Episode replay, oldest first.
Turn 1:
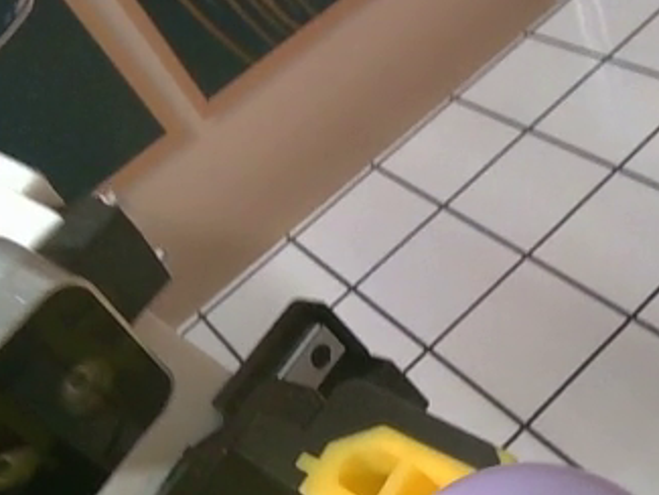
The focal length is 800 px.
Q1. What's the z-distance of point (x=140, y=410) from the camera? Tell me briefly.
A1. The image puts point (x=140, y=410) at a depth of 0.143 m.

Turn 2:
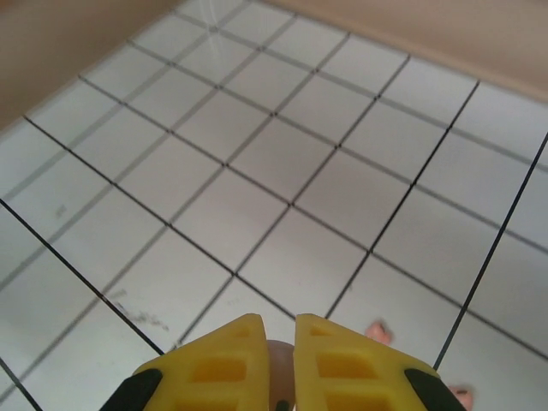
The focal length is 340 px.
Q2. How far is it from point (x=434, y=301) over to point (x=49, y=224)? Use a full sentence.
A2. Point (x=49, y=224) lies at a distance from point (x=434, y=301) of about 0.431 m.

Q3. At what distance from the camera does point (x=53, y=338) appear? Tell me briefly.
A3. The camera sees point (x=53, y=338) at a depth of 0.331 m.

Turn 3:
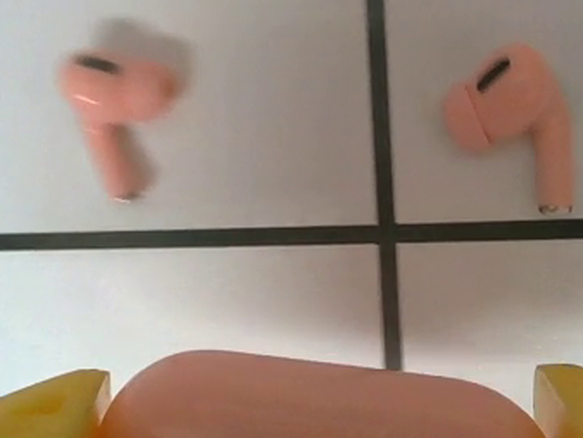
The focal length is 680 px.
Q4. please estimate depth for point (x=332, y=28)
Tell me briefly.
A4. Point (x=332, y=28) is at a depth of 0.135 m.

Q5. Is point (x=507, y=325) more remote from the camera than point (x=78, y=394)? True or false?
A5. true

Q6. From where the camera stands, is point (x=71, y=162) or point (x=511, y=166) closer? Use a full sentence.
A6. Of point (x=71, y=162) and point (x=511, y=166), the one in front from the camera's view is point (x=511, y=166).

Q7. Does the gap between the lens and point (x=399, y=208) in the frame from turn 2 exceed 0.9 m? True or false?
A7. false

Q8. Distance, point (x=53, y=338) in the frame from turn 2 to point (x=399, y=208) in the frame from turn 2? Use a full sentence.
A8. From point (x=53, y=338) in the frame from turn 2 to point (x=399, y=208) in the frame from turn 2 it is 0.381 m.

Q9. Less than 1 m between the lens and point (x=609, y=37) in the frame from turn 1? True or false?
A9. true

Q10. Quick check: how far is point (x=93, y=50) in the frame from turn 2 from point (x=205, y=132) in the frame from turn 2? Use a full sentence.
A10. The vector from point (x=93, y=50) in the frame from turn 2 to point (x=205, y=132) in the frame from turn 2 has a length of 0.287 m.

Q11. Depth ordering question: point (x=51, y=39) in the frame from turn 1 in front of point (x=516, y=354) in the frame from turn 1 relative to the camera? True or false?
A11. false

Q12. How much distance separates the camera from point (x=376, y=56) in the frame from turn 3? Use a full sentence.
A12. Looking through the camera, point (x=376, y=56) in the frame from turn 3 is about 0.134 m away.

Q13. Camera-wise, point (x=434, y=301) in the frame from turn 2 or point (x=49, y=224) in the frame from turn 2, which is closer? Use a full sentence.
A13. From the camera's viewpoint, the closer of point (x=434, y=301) in the frame from turn 2 and point (x=49, y=224) in the frame from turn 2 is point (x=434, y=301) in the frame from turn 2.

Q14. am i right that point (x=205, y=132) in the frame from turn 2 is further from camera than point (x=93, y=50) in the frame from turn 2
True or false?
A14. false

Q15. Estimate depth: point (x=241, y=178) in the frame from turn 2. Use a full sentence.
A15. Point (x=241, y=178) in the frame from turn 2 has a depth from the camera of 0.407 m.

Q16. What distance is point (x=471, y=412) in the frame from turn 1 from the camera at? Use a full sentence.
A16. The distance between the camera and point (x=471, y=412) in the frame from turn 1 comes out to 0.504 m.

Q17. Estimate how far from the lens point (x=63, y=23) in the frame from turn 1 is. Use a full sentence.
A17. Point (x=63, y=23) in the frame from turn 1 sits 0.627 m from the camera.

